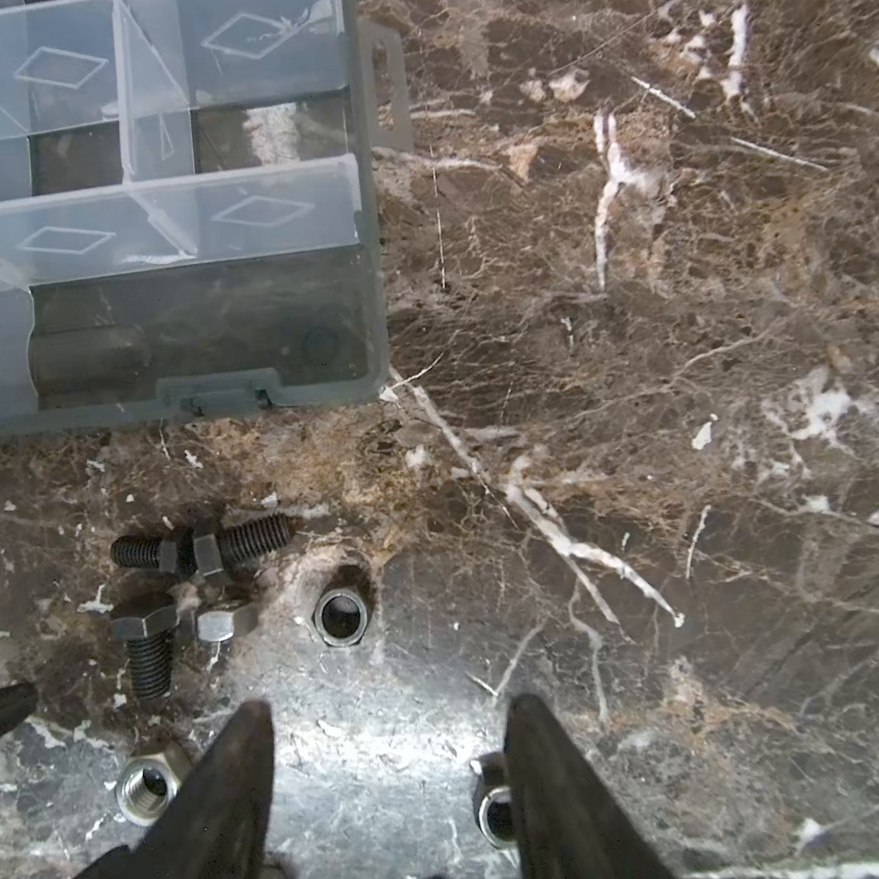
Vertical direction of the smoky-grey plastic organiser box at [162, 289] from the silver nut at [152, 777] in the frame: up
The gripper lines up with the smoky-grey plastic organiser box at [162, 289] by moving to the left.
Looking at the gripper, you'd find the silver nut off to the left in this shot.
